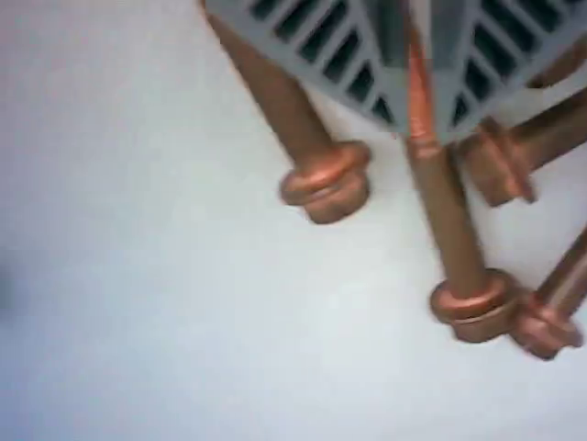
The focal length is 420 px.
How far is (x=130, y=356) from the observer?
0.167 metres

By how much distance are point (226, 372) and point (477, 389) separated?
0.094 metres

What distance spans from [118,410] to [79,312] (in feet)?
0.144

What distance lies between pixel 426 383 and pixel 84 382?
5.16 inches

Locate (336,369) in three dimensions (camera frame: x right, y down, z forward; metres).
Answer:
(0.020, 0.059, 0.160)

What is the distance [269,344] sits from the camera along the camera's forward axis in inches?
6.54

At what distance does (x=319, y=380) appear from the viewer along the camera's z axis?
159mm

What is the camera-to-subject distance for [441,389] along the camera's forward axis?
155mm

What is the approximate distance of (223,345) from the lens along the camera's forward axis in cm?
16.7

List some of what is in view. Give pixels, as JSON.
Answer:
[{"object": "bolts", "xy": [322, 179]}]

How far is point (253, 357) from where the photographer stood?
0.538 feet

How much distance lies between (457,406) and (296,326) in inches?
2.55

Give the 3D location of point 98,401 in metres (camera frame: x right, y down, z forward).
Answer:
(-0.071, 0.071, 0.161)

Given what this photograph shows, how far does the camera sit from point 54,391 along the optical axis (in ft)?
0.533

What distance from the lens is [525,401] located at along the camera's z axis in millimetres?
151
